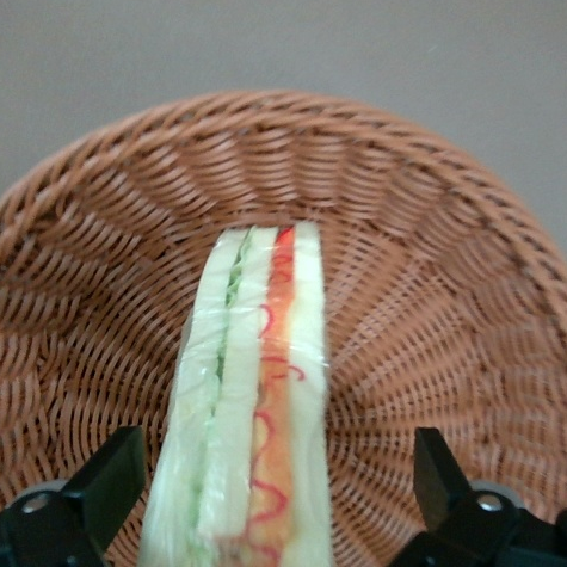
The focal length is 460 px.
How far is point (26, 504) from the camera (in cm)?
10.3
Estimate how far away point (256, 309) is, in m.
0.175
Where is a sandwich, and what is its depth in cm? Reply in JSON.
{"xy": [252, 413], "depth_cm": 14.4}
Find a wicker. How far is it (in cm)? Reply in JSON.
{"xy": [458, 291], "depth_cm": 23.4}
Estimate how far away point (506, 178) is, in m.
0.253
